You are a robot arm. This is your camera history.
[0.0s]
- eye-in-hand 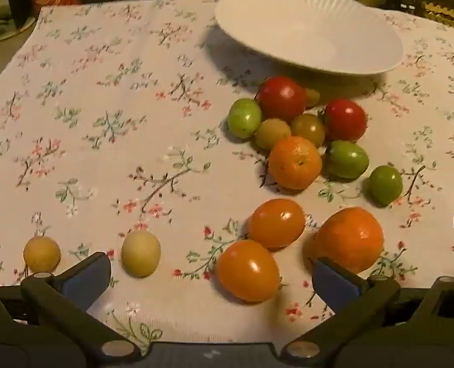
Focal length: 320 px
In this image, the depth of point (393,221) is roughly twenty-one centimetres.
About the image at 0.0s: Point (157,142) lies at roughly twenty-five centimetres from the camera.
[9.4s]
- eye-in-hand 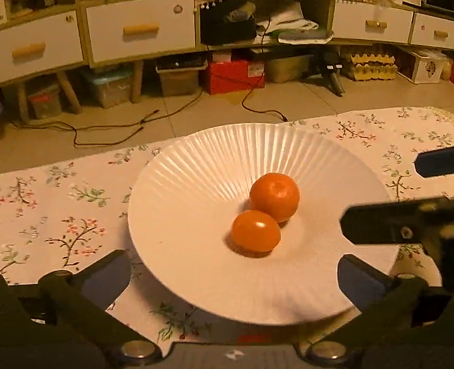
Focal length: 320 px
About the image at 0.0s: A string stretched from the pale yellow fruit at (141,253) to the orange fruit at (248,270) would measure six centimetres.
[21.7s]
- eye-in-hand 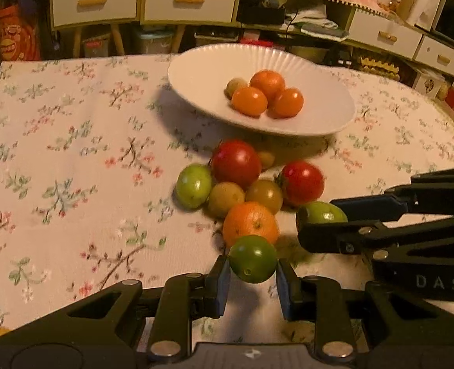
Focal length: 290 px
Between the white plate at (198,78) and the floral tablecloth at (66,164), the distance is seventeen centimetres.
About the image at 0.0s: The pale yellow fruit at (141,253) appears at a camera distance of seventeen centimetres.
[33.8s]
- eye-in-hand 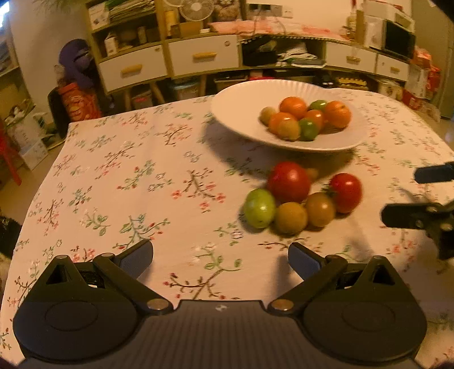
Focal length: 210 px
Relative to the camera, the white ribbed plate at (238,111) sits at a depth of twenty-seven centimetres.
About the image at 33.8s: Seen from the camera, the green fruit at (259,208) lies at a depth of seventeen centimetres.
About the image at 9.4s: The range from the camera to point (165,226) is twenty-three centimetres.
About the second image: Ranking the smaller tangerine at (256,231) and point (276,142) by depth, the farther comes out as point (276,142).
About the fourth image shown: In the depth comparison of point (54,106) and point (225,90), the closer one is point (225,90).
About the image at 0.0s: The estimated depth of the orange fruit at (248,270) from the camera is sixteen centimetres.
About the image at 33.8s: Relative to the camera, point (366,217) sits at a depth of sixteen centimetres.
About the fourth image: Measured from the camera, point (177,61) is ninety-two centimetres away.
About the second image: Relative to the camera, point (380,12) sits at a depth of one hundred eleven centimetres.
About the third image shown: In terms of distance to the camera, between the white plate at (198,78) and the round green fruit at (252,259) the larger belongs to the white plate.
